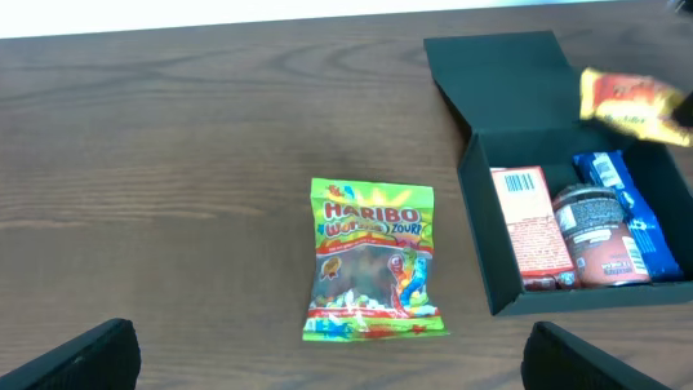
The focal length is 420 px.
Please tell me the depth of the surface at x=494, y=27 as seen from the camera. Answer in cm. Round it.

About 65 centimetres.

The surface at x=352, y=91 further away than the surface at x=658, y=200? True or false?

True.

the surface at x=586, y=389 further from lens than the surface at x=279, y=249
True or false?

False.

